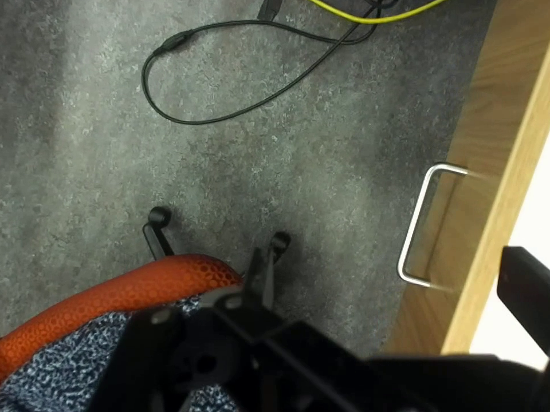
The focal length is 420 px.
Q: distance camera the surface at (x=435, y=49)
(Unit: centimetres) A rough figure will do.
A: Close to 100 centimetres.
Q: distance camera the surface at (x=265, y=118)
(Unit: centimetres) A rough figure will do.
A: Close to 111 centimetres.
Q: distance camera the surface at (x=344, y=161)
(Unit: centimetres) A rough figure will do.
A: Close to 109 centimetres.
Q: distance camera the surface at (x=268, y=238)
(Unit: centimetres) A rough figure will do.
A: Close to 117 centimetres.
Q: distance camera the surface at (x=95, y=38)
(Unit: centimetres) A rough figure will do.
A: Close to 117 centimetres.
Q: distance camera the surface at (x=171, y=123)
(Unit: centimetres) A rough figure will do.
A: Close to 117 centimetres.
